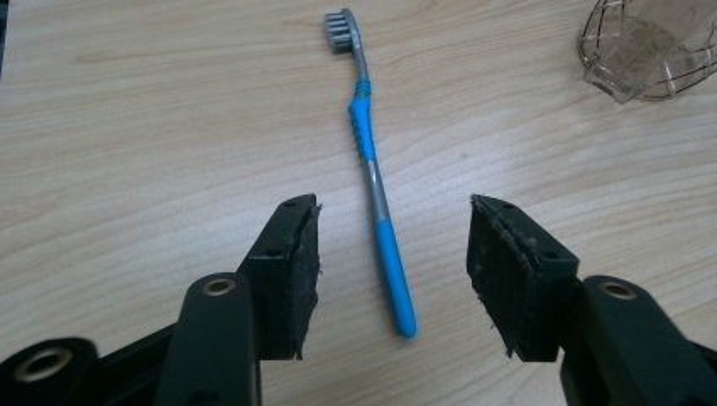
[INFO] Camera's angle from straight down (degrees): 24
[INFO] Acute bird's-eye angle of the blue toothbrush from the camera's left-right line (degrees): 78
